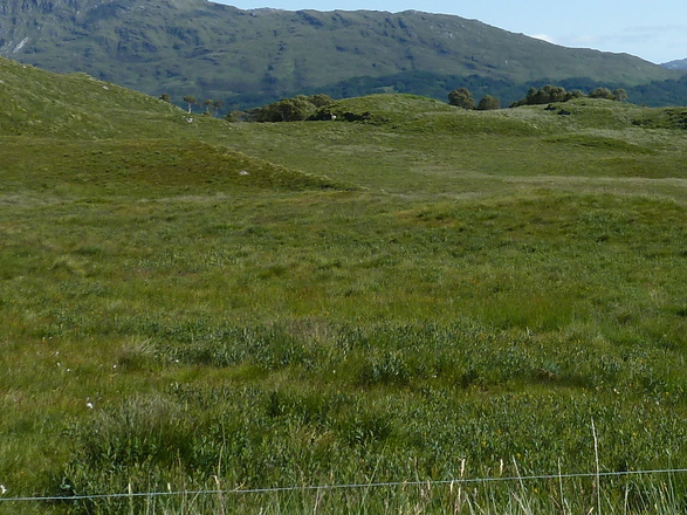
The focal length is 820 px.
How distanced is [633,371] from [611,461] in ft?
13.0

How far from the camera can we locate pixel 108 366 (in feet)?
39.8

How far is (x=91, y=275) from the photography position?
20500mm

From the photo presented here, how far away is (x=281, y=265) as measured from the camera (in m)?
22.0

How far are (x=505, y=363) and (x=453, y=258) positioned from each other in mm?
12681

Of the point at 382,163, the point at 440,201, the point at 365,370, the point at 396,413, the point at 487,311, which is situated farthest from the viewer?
the point at 382,163

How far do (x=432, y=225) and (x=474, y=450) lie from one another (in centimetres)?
2319

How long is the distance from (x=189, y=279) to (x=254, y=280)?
1387mm

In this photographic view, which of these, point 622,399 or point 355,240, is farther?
point 355,240

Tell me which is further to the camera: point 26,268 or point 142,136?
point 142,136

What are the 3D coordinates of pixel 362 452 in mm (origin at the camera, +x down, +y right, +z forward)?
(1707, 273, 7976)

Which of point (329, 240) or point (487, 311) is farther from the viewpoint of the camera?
point (329, 240)

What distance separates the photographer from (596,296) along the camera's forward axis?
683 inches

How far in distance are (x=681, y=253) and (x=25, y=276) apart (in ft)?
58.0

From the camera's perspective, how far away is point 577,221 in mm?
30311

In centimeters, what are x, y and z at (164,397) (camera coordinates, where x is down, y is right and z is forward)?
(140, -171, 994)

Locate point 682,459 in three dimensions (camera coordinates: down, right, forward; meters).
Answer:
(1.76, 2.92, 6.91)

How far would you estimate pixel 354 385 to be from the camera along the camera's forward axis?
1088 centimetres

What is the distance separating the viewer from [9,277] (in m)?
19.5

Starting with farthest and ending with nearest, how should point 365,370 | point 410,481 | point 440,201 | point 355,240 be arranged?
point 440,201, point 355,240, point 365,370, point 410,481

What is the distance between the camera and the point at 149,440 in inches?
327

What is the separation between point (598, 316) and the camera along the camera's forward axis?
15294 millimetres

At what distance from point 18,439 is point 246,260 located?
1428 centimetres
